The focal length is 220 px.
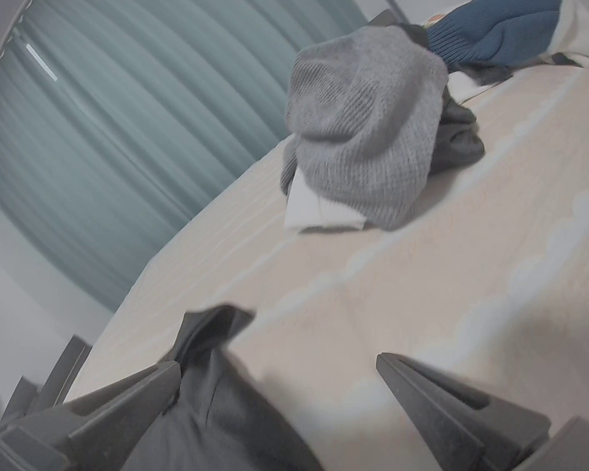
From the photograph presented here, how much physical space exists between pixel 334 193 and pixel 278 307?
87 mm

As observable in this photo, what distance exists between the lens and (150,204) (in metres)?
1.314

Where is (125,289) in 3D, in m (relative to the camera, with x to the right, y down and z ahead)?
(-1.619, 0.492, 1.658)

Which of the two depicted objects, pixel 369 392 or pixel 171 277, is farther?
pixel 171 277

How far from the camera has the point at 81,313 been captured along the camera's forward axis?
4.823ft

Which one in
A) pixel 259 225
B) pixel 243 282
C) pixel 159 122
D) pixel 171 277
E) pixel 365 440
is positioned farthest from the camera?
pixel 159 122

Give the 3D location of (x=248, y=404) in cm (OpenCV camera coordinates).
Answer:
(-2.1, 8.3, 8.7)

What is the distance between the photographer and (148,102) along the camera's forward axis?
101.8cm

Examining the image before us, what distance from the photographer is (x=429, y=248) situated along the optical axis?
0.107m

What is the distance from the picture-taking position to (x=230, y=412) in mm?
83

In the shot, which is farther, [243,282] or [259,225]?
[259,225]

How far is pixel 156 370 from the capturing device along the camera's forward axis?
2.66 inches

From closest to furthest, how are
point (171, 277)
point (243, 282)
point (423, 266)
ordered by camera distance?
point (423, 266), point (243, 282), point (171, 277)

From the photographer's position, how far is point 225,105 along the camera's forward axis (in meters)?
1.111

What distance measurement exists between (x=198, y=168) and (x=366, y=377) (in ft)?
4.659

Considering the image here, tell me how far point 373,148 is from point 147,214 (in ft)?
5.397

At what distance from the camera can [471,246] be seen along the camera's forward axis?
0.091 metres

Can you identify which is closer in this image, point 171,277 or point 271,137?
point 171,277

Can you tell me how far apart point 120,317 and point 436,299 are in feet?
2.842

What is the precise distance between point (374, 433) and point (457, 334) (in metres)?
0.049

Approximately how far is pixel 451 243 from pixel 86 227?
215.6 centimetres

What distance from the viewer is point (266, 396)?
0.314 feet

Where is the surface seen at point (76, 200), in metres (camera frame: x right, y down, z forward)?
(-1.686, -0.323, 1.184)
